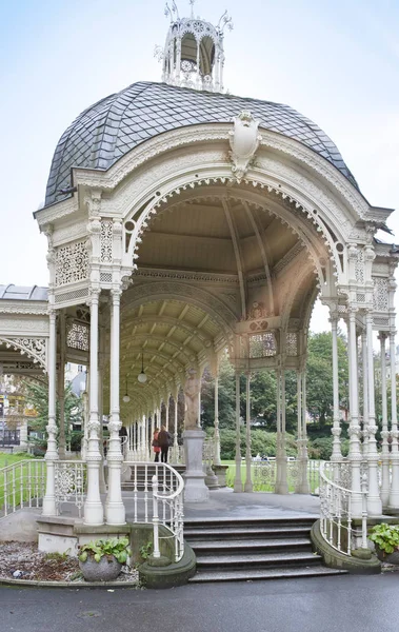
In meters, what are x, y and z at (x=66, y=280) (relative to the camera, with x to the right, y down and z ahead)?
(-2.01, -0.53, 10.31)

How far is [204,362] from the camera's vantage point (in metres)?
19.4

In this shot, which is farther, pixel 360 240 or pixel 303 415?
pixel 303 415

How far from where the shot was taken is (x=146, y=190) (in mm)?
9859

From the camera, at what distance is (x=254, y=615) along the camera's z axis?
676 cm

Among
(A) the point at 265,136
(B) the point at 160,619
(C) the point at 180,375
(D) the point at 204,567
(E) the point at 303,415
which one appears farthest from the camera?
(C) the point at 180,375

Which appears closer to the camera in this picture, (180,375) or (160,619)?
(160,619)

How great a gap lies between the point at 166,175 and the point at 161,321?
763cm

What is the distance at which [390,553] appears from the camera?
9.08 m

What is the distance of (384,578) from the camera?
8.41 meters

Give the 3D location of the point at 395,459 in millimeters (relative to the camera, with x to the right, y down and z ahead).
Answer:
(3039, 2230, 10586)

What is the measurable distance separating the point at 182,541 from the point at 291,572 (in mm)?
1396

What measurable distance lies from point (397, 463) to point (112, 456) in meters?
4.55

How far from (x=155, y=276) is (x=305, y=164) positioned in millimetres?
5519

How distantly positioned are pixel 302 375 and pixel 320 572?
260 inches

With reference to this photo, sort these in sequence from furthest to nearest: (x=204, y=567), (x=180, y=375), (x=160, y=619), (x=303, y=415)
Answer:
(x=180, y=375), (x=303, y=415), (x=204, y=567), (x=160, y=619)

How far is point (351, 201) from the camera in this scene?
10.3 m

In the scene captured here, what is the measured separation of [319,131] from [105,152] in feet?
13.5

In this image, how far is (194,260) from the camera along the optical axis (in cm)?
1541

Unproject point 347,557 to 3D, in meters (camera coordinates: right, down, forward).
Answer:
(1.89, 3.07, 8.67)

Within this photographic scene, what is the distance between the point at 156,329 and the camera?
19.4 m

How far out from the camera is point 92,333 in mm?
9391

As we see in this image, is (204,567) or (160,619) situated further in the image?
(204,567)
